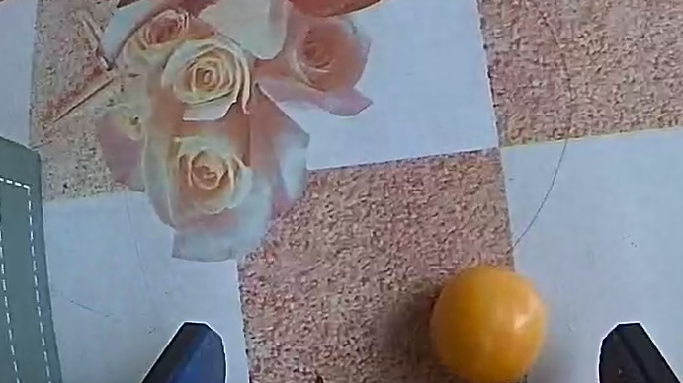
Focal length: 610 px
### What's the actual width across the yellow-orange tomato at column 490, row 317 (centimeters)?
~2.3 centimetres

### From where this photo was taken, how far away is the yellow-orange tomato at column 490, row 317 (centimeters)?
~11.6 centimetres

